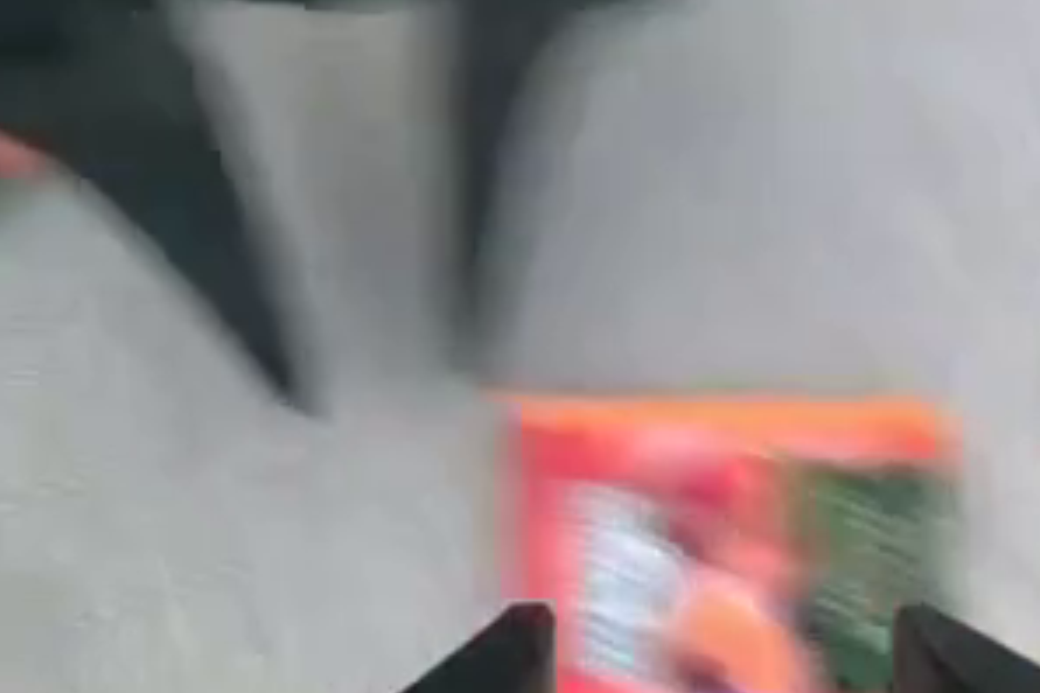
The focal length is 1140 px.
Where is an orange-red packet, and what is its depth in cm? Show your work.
Pixel: (733, 586)
Edge pixels: (523, 595), (936, 595)
Span in pixels = 936 - 523 = 413 px
Real span ~ 7.2 cm
Depth = focal length * real span / span in pixels = 1140 * 7.2 / 413 = 19.9 cm
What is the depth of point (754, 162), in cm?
21.5
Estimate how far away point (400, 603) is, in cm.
19.5
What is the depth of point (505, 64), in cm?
14.9
